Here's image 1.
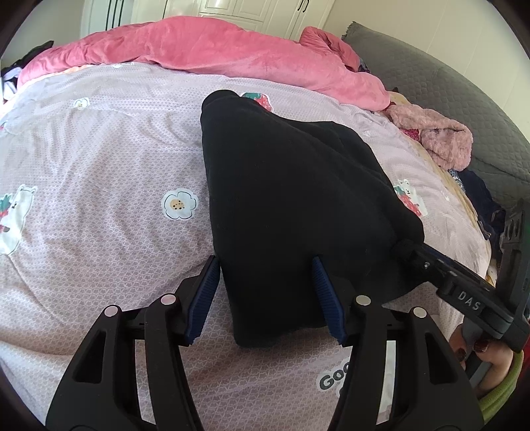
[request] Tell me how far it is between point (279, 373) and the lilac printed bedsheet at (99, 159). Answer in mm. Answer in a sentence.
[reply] The estimated distance from the lilac printed bedsheet at (99, 159) to point (279, 373) is 255 millimetres.
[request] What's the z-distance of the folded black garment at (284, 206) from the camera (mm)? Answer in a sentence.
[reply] From where the picture was taken, the folded black garment at (284, 206) is about 128 millimetres away.
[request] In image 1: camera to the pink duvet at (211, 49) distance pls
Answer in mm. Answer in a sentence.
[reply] The camera sees the pink duvet at (211, 49) at a depth of 334 millimetres.
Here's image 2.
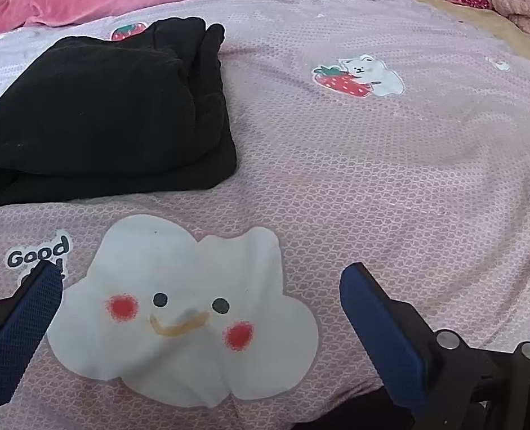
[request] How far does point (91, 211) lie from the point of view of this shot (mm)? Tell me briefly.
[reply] Point (91, 211) is at a depth of 189 millimetres.
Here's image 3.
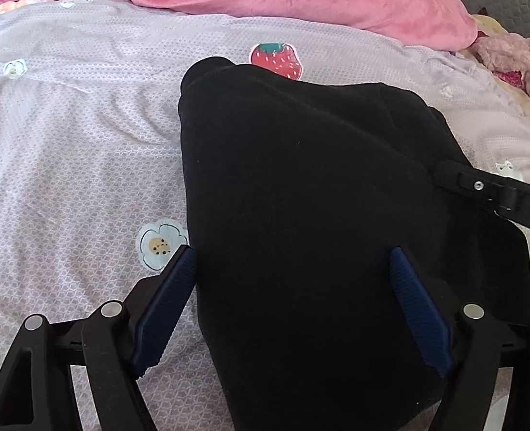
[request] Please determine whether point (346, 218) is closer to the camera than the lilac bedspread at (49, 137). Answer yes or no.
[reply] Yes
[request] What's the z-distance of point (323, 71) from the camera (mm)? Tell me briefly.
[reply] The range from the camera to point (323, 71) is 304 millimetres.
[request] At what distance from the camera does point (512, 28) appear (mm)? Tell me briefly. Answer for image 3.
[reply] Point (512, 28) has a depth from the camera of 773 millimetres.
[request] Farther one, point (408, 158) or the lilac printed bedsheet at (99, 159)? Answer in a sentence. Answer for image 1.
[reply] Of the two, point (408, 158) and the lilac printed bedsheet at (99, 159), the farther is point (408, 158).
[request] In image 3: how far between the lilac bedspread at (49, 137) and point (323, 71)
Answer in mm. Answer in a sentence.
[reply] In the real scene, the lilac bedspread at (49, 137) and point (323, 71) are separated by 288 millimetres, point to point.
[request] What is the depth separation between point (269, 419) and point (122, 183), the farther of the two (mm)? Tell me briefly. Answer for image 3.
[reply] The range offset of point (122, 183) beyond point (269, 419) is 92 millimetres.
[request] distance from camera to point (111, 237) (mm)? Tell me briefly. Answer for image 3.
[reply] The depth of point (111, 237) is 167 millimetres.
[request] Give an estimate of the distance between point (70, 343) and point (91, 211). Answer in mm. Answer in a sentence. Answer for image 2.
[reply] The actual distance between point (70, 343) and point (91, 211) is close to 82 millimetres.
